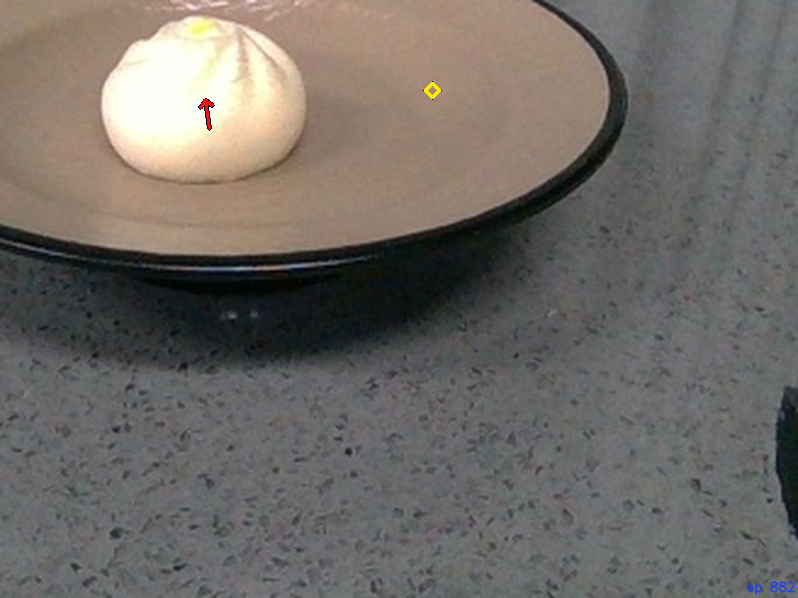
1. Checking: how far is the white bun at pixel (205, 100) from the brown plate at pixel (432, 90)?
9.2 centimeters
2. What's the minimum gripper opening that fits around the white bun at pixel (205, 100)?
5.8 centimeters
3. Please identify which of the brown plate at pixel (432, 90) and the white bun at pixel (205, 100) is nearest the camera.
The white bun
